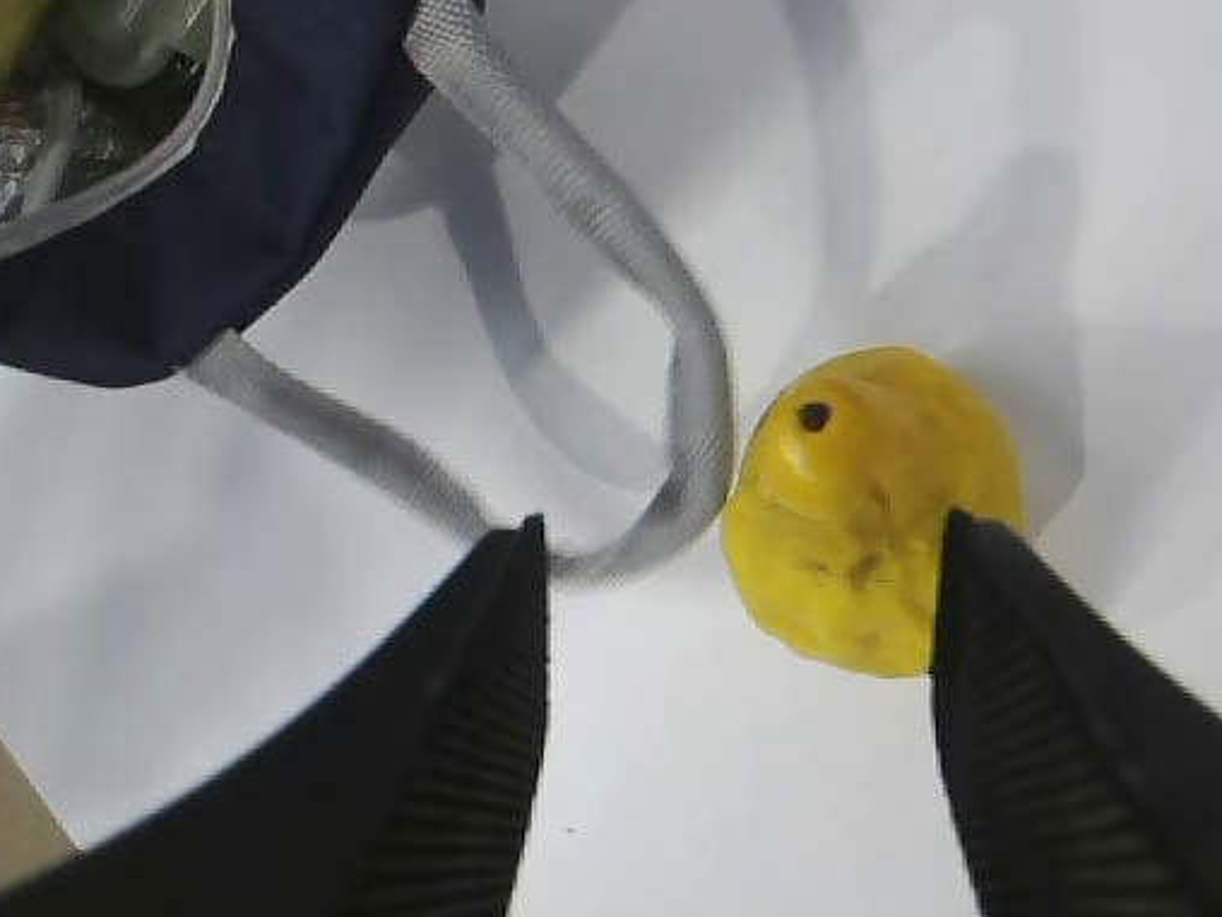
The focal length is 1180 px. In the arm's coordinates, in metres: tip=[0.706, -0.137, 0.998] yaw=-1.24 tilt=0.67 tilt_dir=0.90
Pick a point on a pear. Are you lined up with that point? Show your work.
Pear: at (874, 506)
Going straight down, the gripper lands at: (1023, 538)
Offset right in the image ≈ -0.020 m
Offset up in the image ≈ 0.008 m
Image right, in the arm's axes = (cos(yaw), sin(yaw)) = (cos(-1.24), sin(-1.24)) = (0.325, -0.946)
Image up, in the arm's axes = (-sin(yaw), cos(yaw)) = (0.946, 0.325)
Move = offset right × image right + offset up × image up = -0.020 × (0.325, -0.946) + 0.008 × (0.946, 0.325) = (0.001, 0.022) m
Goal = tip + move = (0.706, -0.137) + (0.001, 0.022) = (0.707, -0.115) m
Distance to move = √(0.001² + 0.022²) = 0.022 m
Lined up (within 0.02 m)? 0.022 ≥ 0.02, so no
